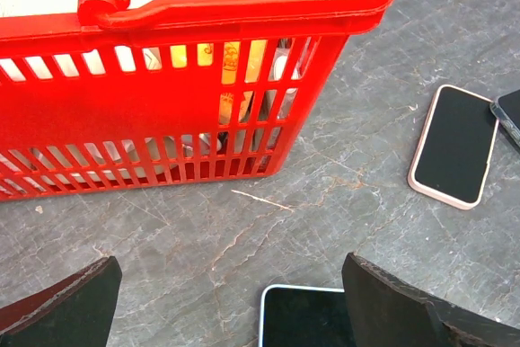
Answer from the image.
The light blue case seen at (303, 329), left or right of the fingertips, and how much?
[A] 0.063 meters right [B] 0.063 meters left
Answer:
A
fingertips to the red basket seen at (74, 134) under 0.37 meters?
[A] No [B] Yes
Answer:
B
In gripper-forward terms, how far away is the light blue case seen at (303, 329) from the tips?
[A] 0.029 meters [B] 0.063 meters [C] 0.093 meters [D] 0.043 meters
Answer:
B
